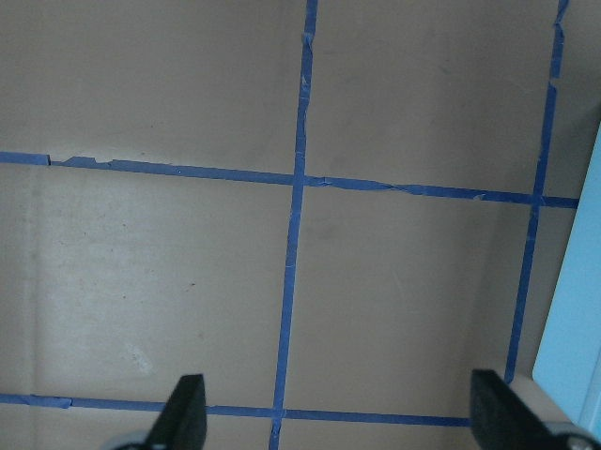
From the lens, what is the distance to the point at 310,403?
450 millimetres

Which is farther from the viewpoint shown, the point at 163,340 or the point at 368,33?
the point at 163,340

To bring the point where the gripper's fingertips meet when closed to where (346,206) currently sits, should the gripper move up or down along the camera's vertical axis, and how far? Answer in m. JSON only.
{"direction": "up", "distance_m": 0.075}

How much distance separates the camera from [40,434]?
1.448 feet

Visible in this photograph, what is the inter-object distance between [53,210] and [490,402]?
41.0 cm

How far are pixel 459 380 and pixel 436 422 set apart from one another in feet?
0.171

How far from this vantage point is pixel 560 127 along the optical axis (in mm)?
423

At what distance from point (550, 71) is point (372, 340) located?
31.4 centimetres

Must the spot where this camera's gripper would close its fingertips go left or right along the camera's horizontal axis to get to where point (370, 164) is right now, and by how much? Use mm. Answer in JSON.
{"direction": "right", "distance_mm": 54}

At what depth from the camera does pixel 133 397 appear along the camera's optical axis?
44.1 cm

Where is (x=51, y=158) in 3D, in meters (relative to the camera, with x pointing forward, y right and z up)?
(0.405, -0.234, 0.062)

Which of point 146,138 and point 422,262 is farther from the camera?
point 422,262

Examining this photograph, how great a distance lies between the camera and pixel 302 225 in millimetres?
425

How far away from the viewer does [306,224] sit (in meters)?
0.425

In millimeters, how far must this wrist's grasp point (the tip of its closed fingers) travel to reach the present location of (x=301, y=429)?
333

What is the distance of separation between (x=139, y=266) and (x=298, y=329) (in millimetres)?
167

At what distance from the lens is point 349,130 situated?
0.414 metres

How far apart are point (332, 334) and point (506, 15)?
13.69 inches

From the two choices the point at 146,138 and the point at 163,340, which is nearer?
the point at 146,138

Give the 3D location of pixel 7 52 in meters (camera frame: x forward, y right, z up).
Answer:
(0.391, -0.266, 0.156)

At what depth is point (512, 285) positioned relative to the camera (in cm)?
44.3

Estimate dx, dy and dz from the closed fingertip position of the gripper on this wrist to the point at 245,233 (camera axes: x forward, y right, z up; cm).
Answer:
(26.3, -6.7, 4.9)

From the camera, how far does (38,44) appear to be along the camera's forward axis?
1.282 ft

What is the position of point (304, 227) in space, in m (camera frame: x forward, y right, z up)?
(0.425, 0.002, -0.002)

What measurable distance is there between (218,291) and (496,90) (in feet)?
1.084
